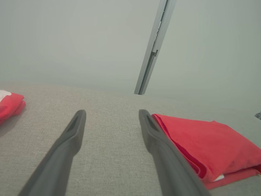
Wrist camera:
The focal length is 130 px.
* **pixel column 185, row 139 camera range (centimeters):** 24
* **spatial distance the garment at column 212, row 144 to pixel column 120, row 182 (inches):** 7
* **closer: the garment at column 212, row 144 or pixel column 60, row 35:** garment at column 212, row 144
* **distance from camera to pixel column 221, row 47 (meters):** 0.77
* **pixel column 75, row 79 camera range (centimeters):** 70
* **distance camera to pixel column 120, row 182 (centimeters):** 18
